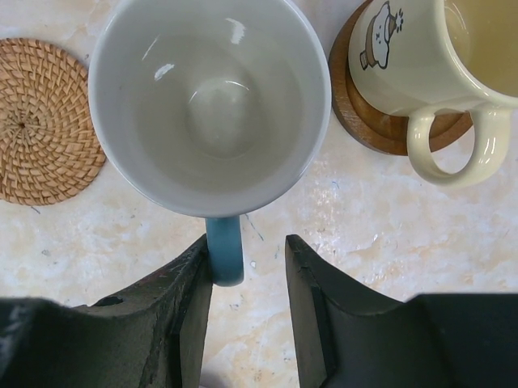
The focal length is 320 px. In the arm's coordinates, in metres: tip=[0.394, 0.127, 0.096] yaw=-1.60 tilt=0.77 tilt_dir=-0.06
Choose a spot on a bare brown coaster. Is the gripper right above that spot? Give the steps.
Bare brown coaster: pixel (380, 131)
Spot straight below the gripper: (249, 214)
Error right in the picture ≈ 0.087 m
Error up in the picture ≈ 0.059 m
Picture right, in the arm's axes = (cos(yaw), sin(yaw)) = (cos(-1.60), sin(-1.60)) = (-0.029, -1.000)
Picture up, in the arm's axes = (-sin(yaw), cos(yaw)) = (1.000, -0.029)
Move = error right × picture right + error up × picture up = 0.087 × (-0.029, -1.000) + 0.059 × (1.000, -0.029) = (0.056, -0.089) m
Goal = tip + move = (0.394, 0.127) + (0.056, -0.089) = (0.450, 0.038) m
Distance to move = √(0.056² + (-0.089)²) = 0.105 m
Lined up (within 0.02 m)? 0.105 ≥ 0.02, so no
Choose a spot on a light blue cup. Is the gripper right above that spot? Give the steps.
Light blue cup: pixel (227, 141)
Spot straight below the gripper: (249, 214)
Error right in the picture ≈ -0.013 m
Error up in the picture ≈ 0.049 m
Picture right, in the arm's axes = (cos(yaw), sin(yaw)) = (cos(-1.60), sin(-1.60)) = (-0.029, -1.000)
Picture up, in the arm's axes = (-sin(yaw), cos(yaw)) = (1.000, -0.029)
Move = error right × picture right + error up × picture up = -0.013 × (-0.029, -1.000) + 0.049 × (1.000, -0.029) = (0.049, 0.012) m
Goal = tip + move = (0.394, 0.127) + (0.049, 0.012) = (0.443, 0.139) m
Distance to move = √(0.049² + 0.012²) = 0.050 m
Lined up (within 0.02 m)? 0.050 ≥ 0.02, so no
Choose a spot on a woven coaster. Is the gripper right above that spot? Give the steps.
Woven coaster: pixel (53, 157)
Spot straight below the gripper: (249, 214)
Error right in the picture ≈ -0.129 m
Error up in the picture ≈ 0.039 m
Picture right, in the arm's axes = (cos(yaw), sin(yaw)) = (cos(-1.60), sin(-1.60)) = (-0.029, -1.000)
Picture up, in the arm's axes = (-sin(yaw), cos(yaw)) = (1.000, -0.029)
Move = error right × picture right + error up × picture up = -0.129 × (-0.029, -1.000) + 0.039 × (1.000, -0.029) = (0.043, 0.128) m
Goal = tip + move = (0.394, 0.127) + (0.043, 0.128) = (0.437, 0.255) m
Distance to move = √(0.043² + 0.128²) = 0.135 m
Lined up (within 0.02 m)? 0.135 ≥ 0.02, so no
